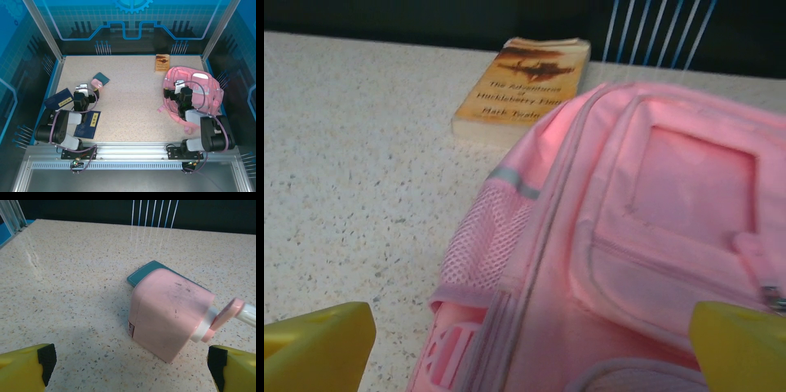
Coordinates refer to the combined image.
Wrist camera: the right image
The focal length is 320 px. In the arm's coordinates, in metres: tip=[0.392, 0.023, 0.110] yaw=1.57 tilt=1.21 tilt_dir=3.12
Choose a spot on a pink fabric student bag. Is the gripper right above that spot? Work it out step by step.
Pink fabric student bag: at (655, 245)
Where the gripper would land: (524, 365)
Offset right in the image ≈ 0.065 m
Offset up in the image ≈ 0.053 m
Image right, in the arm's axes = (cos(yaw), sin(yaw)) = (cos(1.57), sin(1.57)) = (0.001, 1.000)
Image up, in the arm's axes = (-sin(yaw), cos(yaw)) = (-1.000, 0.001)
Move = offset right * image right + offset up * image up = 0.065 * (0.001, 1.000) + 0.053 * (-1.000, 0.001) = (-0.053, 0.065) m
Target = tip + move = (0.392, 0.023) + (-0.053, 0.065) = (0.339, 0.088) m
Length of the move = sqrt((-0.053)^2 + 0.065^2) = 0.084 m
Lined up (within 0.02 m)? 0.084 >= 0.02, so no
